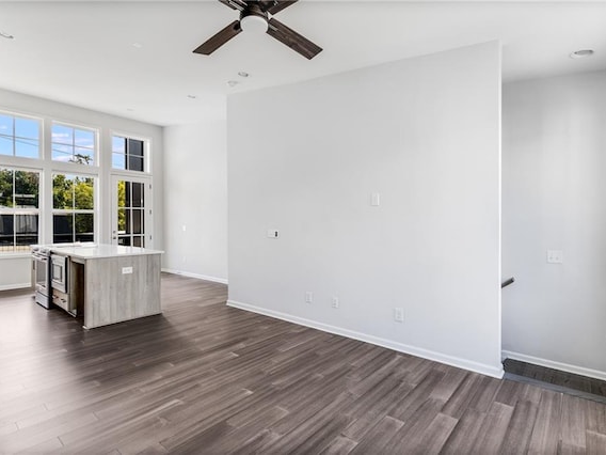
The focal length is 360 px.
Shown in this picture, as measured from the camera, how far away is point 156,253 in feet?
15.5

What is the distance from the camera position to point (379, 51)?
11.4ft

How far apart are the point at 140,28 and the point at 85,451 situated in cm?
334

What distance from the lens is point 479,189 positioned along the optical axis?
3185 mm

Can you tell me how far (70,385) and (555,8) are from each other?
4.66 meters

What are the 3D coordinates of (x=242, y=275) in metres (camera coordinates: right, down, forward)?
(-0.85, 0.67, 5.05)

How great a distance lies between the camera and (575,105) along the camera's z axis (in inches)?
147

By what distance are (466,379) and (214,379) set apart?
212cm

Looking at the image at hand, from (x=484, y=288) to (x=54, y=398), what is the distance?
139 inches

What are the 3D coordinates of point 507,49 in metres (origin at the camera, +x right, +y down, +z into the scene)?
(1.88, -1.63, 3.26)

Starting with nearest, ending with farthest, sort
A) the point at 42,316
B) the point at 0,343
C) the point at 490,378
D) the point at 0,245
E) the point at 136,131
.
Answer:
the point at 490,378
the point at 0,343
the point at 42,316
the point at 0,245
the point at 136,131

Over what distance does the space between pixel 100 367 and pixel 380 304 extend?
2693 millimetres

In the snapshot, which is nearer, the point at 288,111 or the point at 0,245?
the point at 288,111

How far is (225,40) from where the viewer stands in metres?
2.70

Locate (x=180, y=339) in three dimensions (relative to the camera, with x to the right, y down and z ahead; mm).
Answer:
(-1310, 1196, 3844)

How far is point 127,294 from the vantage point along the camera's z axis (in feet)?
14.7

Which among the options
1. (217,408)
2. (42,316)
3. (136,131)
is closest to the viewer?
(217,408)

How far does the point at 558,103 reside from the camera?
3.81 meters

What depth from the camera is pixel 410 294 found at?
3.59 m

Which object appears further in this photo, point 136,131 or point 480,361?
point 136,131

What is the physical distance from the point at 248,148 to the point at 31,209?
4.10 meters

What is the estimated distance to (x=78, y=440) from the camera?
6.96ft

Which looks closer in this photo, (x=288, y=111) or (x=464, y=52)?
(x=464, y=52)
